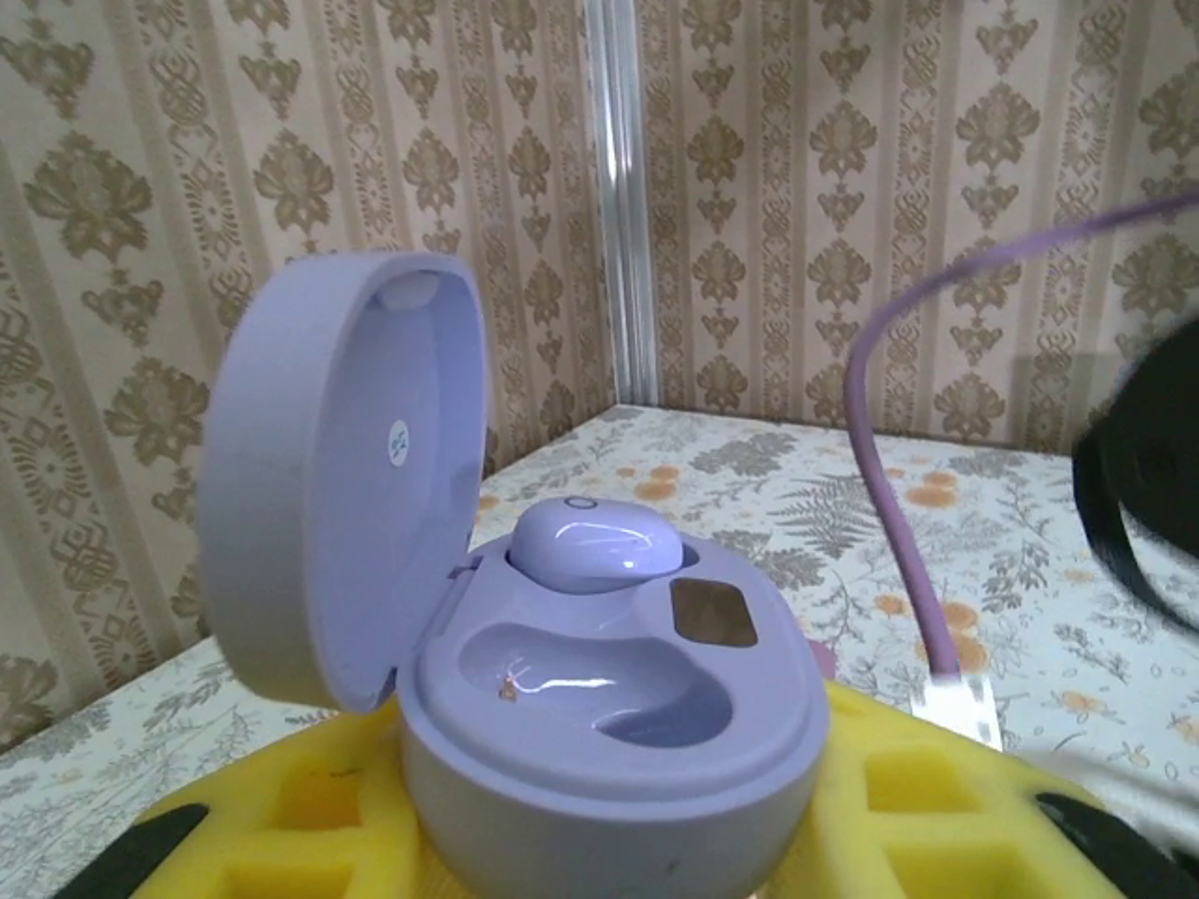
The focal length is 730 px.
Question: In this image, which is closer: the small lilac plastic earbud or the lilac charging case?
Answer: the lilac charging case

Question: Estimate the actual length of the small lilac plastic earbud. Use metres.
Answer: 0.021 meters

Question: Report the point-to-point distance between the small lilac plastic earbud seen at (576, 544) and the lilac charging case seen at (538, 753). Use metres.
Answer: 0.033 meters

